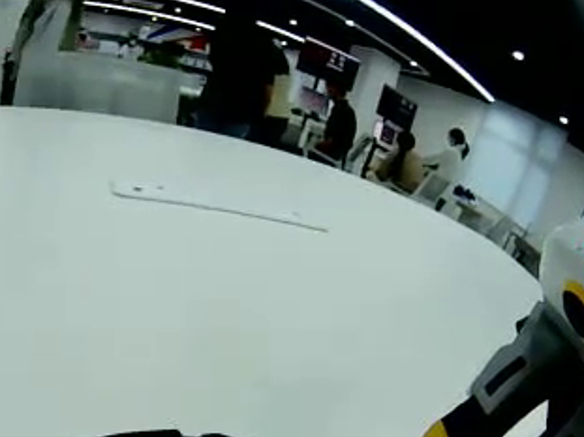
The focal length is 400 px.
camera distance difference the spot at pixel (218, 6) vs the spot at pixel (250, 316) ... 6046 mm.
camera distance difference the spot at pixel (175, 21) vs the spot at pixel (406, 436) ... 5881 mm.
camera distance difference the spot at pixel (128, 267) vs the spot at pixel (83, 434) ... 146 mm.
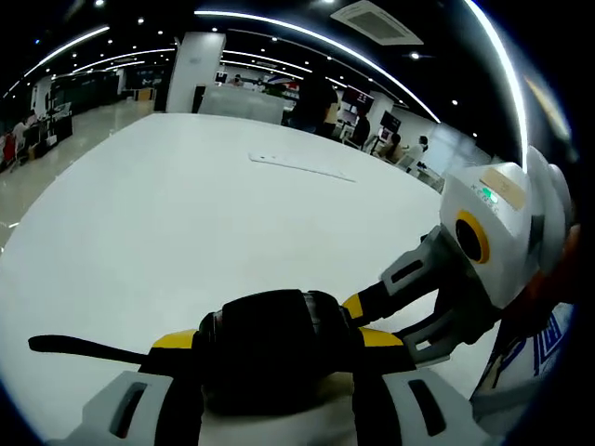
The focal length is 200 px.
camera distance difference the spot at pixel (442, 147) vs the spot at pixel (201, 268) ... 4057 mm.
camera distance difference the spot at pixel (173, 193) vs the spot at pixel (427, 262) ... 128 mm.
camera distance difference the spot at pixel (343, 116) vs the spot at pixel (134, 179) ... 3021 mm.
